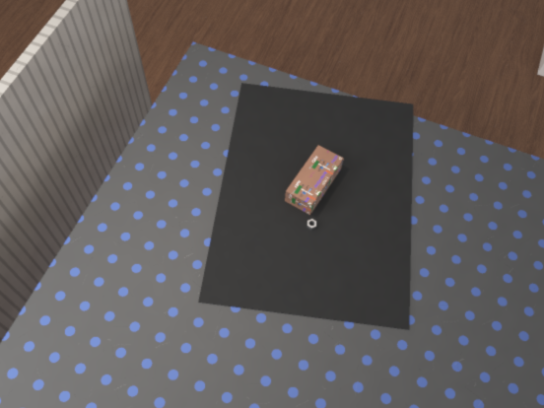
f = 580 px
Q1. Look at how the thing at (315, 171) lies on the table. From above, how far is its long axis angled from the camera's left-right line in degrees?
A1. 58

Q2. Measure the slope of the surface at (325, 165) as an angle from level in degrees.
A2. 0

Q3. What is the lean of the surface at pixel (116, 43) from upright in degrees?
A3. 0

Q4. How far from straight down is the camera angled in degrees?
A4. 29

